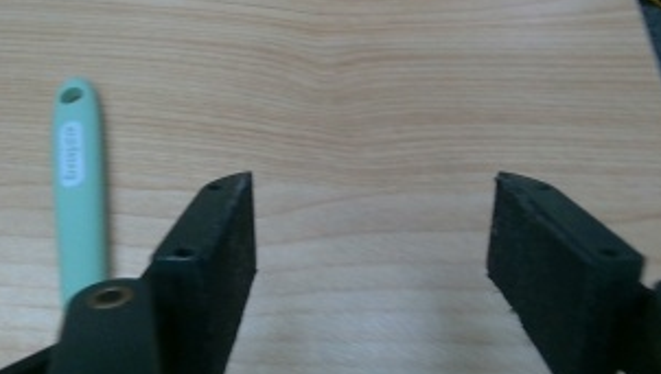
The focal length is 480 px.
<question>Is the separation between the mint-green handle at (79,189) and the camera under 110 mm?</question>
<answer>No.</answer>
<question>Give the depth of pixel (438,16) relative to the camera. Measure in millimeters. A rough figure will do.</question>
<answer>172</answer>
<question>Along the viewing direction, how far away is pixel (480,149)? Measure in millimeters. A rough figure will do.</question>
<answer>145</answer>
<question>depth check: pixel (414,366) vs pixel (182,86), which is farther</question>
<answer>pixel (182,86)</answer>
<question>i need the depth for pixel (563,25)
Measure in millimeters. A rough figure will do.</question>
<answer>166</answer>
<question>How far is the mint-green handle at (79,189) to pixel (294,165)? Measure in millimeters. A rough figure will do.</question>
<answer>64</answer>
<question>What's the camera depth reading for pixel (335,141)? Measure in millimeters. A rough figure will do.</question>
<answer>149</answer>
